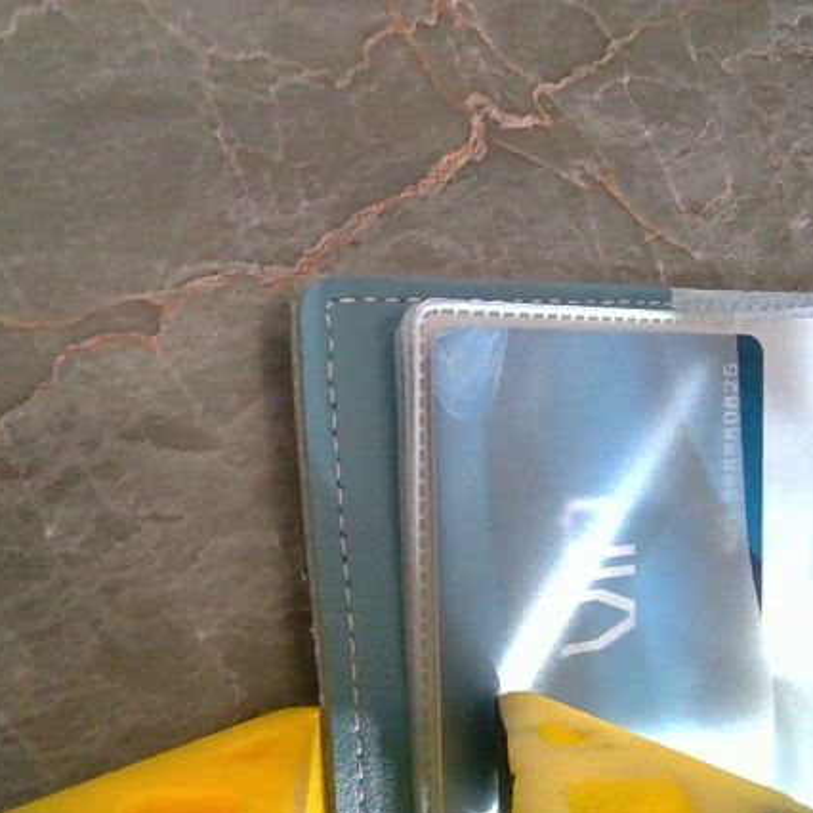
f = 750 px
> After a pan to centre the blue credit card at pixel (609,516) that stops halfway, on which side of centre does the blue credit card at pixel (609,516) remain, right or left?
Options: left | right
right
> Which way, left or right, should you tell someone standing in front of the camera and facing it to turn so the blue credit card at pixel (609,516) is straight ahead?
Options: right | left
left
